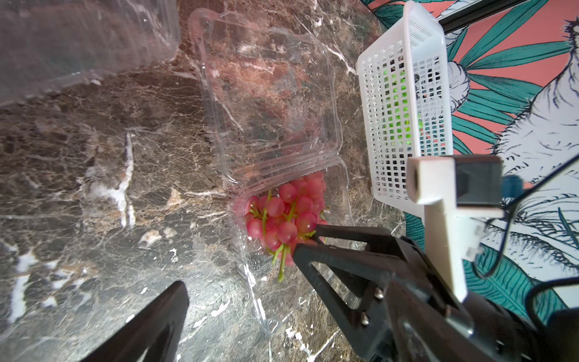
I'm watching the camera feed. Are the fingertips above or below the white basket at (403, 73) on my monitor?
Below
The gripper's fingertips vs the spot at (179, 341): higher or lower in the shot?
Higher
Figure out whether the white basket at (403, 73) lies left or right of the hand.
Right
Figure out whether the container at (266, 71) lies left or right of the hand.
Left
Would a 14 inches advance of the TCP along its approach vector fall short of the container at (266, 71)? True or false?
False
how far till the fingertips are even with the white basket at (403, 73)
11.7 inches
